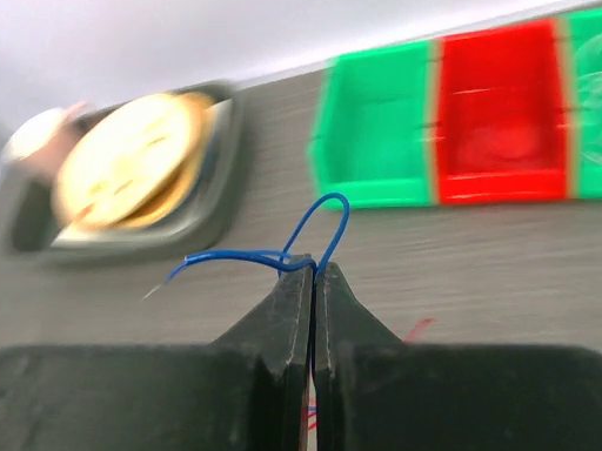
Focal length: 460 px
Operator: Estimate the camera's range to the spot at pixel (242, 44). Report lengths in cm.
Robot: The spot at pixel (242, 44) sits about 67.8 cm away.
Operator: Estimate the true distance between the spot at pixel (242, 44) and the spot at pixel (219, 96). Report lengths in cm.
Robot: Approximately 12.5 cm.
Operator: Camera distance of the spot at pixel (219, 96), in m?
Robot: Its depth is about 0.606 m.
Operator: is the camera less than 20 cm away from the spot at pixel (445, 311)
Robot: no
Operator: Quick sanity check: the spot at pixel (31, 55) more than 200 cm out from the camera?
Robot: no
